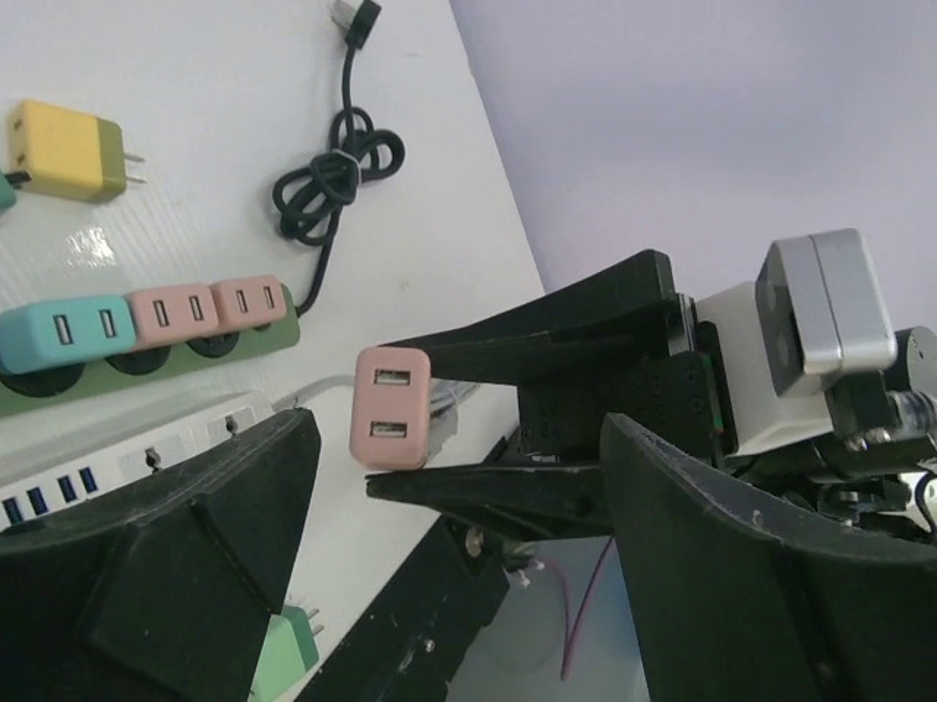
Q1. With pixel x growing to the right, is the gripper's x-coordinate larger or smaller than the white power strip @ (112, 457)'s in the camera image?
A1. Larger.

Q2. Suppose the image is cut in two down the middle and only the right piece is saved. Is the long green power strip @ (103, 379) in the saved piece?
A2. No.

